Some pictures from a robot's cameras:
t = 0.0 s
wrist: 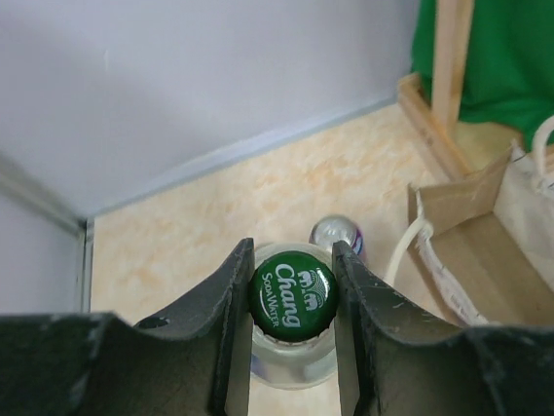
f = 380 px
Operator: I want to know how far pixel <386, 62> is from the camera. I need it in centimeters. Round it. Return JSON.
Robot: {"value_cm": 64}
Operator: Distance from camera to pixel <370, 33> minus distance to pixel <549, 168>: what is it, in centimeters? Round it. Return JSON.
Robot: {"value_cm": 8}
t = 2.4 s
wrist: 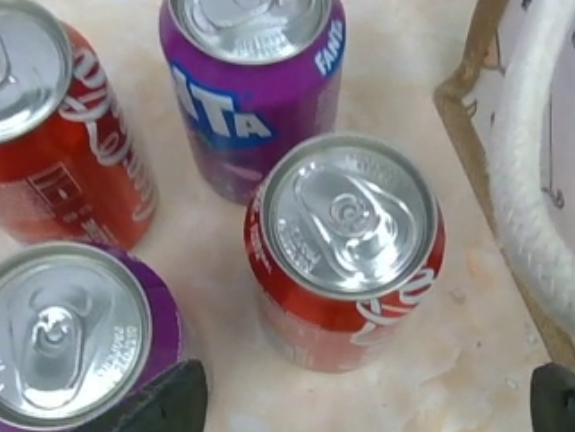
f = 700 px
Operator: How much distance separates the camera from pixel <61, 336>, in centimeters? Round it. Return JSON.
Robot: {"value_cm": 20}
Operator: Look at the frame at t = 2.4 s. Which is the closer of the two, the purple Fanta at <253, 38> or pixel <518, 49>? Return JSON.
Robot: {"value": "pixel <518, 49>"}
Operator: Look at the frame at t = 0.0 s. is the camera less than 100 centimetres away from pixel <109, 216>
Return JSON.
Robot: {"value": true}
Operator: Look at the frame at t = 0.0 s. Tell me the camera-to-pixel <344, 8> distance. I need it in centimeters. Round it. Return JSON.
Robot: {"value_cm": 55}
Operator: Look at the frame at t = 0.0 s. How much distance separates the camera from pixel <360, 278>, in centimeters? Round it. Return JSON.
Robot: {"value_cm": 11}
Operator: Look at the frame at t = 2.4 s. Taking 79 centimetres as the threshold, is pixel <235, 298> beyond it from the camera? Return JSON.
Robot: {"value": false}
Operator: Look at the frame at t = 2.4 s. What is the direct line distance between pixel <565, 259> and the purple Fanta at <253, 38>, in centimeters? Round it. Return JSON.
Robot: {"value_cm": 15}
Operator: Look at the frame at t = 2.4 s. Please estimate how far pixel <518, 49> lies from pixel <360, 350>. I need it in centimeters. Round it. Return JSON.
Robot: {"value_cm": 14}
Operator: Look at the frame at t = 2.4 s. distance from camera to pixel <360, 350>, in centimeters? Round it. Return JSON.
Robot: {"value_cm": 25}
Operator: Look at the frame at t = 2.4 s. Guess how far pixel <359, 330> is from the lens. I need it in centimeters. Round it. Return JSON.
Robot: {"value_cm": 22}
